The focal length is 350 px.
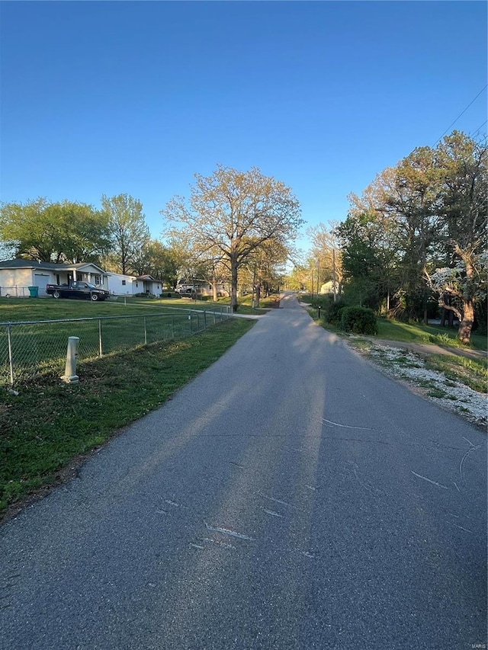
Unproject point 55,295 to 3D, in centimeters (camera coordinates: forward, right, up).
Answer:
(3078, -1678, 264)

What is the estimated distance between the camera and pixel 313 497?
313 centimetres

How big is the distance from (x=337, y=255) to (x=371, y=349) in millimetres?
43210

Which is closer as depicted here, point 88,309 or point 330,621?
point 330,621

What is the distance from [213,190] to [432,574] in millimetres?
35277

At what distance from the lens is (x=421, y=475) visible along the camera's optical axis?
364 cm

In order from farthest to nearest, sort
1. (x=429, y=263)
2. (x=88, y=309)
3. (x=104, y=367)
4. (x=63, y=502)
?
(x=429, y=263) > (x=88, y=309) > (x=104, y=367) > (x=63, y=502)

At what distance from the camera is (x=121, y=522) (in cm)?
272

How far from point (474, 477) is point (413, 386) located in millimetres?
4477

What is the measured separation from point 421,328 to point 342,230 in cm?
1302

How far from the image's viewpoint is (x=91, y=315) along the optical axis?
1673 centimetres

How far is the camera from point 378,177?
3475cm

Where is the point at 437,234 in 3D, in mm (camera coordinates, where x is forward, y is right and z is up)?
(25125, 14027, 6585)

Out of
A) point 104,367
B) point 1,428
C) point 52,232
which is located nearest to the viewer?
point 1,428

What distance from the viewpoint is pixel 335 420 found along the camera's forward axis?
5.31 meters

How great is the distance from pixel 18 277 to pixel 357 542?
38.5 meters

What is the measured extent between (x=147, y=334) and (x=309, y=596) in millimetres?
10739

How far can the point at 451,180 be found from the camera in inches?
916

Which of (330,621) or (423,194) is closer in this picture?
(330,621)

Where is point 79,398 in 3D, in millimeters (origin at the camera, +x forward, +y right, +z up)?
(5508, -2614, -1165)

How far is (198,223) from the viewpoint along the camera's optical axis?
112 ft

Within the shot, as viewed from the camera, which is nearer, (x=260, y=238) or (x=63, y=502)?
(x=63, y=502)

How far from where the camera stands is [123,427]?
4.79 meters
